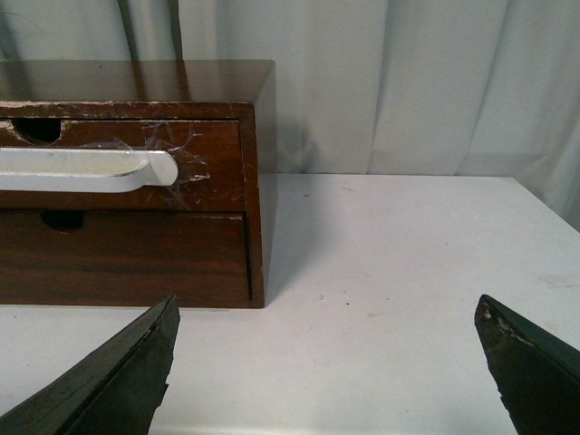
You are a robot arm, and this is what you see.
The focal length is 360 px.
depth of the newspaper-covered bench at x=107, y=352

Newspaper-covered bench not visible

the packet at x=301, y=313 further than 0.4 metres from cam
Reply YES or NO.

Can't see any packet

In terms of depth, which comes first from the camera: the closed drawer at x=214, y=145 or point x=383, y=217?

The closed drawer at x=214, y=145

